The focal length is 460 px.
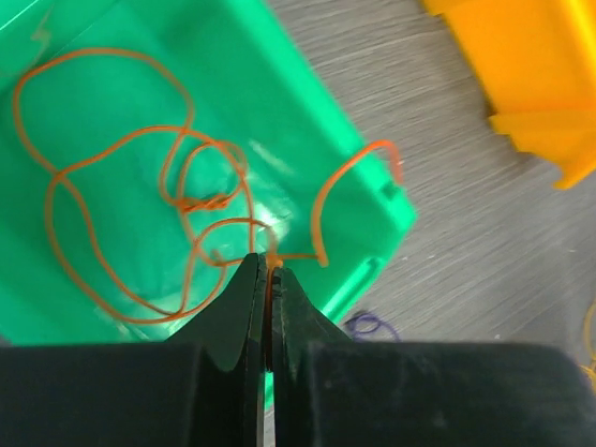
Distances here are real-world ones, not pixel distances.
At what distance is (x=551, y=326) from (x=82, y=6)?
0.372 meters

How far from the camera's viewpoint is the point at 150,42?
19.7 cm

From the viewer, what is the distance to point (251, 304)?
0.101 m

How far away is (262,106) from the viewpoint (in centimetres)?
17.6

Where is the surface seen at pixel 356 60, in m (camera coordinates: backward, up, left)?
(-0.251, 0.088, -0.031)

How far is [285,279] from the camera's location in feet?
0.401

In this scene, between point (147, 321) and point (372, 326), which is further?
point (372, 326)

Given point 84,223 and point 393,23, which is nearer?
point 84,223

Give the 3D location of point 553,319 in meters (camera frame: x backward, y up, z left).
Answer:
(-0.363, -0.074, -0.196)

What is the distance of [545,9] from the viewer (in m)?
0.219

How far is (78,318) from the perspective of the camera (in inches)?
6.92

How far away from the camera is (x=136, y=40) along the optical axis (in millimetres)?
194

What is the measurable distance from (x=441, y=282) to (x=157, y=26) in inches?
8.77

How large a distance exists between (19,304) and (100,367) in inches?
4.19

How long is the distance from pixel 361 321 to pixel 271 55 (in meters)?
0.176

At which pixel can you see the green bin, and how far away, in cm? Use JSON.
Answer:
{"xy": [312, 102], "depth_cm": 15.3}

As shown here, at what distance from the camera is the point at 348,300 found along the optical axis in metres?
0.218

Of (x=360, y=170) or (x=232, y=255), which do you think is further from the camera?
(x=232, y=255)
